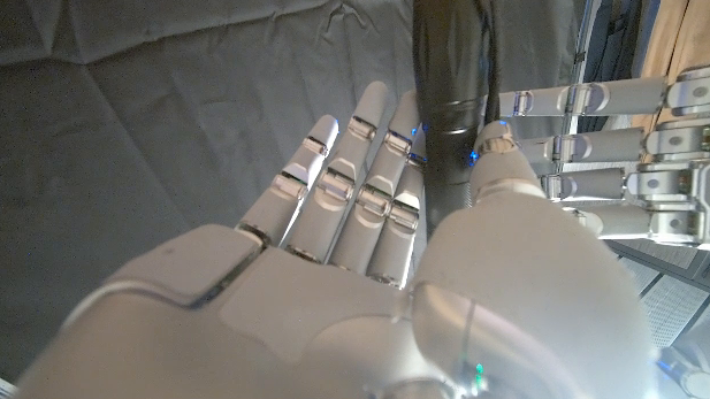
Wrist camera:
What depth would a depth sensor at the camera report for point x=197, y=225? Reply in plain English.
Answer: Point x=197, y=225 lies at roughly 50.3 cm from the camera.
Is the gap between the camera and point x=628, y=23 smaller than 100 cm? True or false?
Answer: False
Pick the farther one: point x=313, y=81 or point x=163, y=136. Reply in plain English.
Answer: As for point x=313, y=81 and point x=163, y=136, the farther away is point x=313, y=81.
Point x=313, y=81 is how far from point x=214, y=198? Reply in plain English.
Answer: A straight line from point x=214, y=198 to point x=313, y=81 would be 28.1 cm long.
